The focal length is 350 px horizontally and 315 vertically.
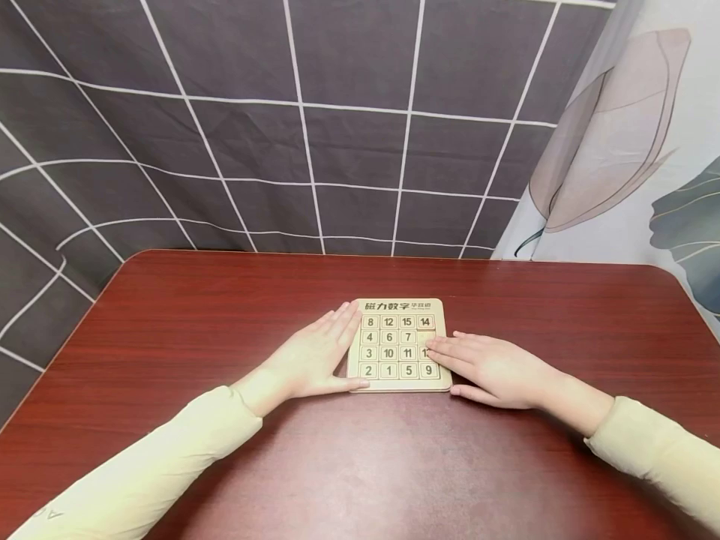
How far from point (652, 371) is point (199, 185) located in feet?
2.35

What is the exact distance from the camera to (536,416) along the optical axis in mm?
455

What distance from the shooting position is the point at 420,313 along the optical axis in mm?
553

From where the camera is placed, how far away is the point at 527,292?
0.59 metres

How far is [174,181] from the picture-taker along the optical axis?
0.55 meters

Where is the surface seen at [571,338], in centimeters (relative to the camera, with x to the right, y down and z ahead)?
(32.3, 11.7, 50.5)

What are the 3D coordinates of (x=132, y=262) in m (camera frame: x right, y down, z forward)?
(-0.390, -0.014, 0.661)

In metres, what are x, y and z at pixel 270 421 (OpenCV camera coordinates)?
(-0.115, 0.219, 0.476)

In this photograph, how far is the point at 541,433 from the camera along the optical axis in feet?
1.44

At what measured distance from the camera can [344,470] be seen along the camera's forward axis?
0.43 m

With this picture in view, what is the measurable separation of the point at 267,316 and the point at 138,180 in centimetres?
29.2

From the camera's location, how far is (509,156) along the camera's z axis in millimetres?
448

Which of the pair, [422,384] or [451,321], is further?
[451,321]

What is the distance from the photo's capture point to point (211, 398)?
0.40 metres

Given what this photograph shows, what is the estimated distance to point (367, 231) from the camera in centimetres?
59.8

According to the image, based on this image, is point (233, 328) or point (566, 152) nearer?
point (566, 152)

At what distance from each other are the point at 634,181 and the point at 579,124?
0.391ft

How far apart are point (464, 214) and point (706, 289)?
44.8 cm

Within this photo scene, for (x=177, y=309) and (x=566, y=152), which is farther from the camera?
(x=177, y=309)

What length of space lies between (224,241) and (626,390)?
68.4cm

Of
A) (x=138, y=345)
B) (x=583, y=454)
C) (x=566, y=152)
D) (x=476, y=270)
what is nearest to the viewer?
(x=583, y=454)

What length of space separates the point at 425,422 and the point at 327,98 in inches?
18.12

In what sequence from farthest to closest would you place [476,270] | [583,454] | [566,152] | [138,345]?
[476,270] > [138,345] > [566,152] > [583,454]
